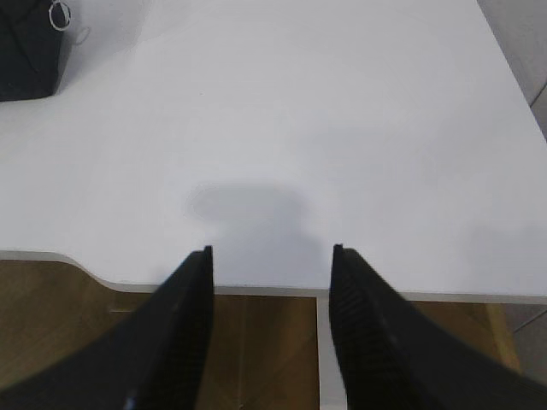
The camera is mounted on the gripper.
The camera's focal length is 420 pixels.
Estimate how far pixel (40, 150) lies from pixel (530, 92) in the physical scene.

It's about 59.8 centimeters.

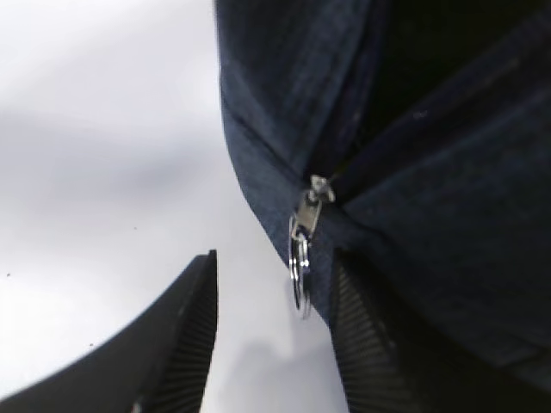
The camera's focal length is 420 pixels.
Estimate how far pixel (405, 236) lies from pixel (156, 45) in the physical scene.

It's about 23.3 centimeters.

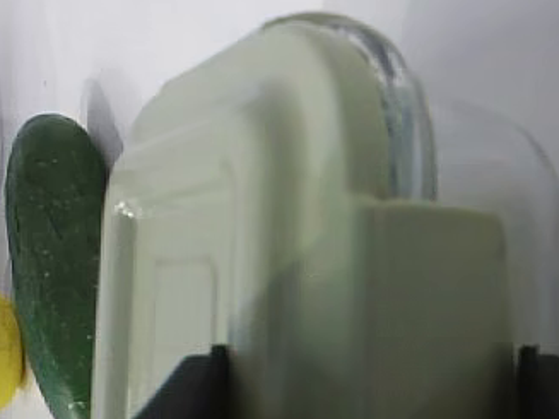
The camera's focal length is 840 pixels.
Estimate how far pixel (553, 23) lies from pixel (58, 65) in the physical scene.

It's about 32.8 centimeters.

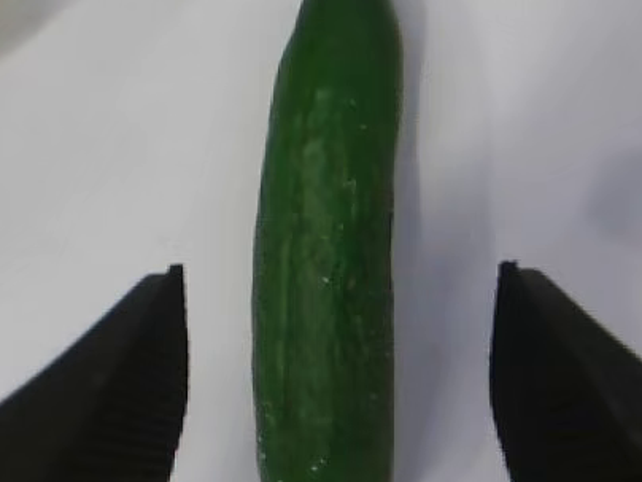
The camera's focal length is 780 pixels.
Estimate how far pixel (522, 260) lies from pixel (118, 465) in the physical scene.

It's about 22.5 centimeters.

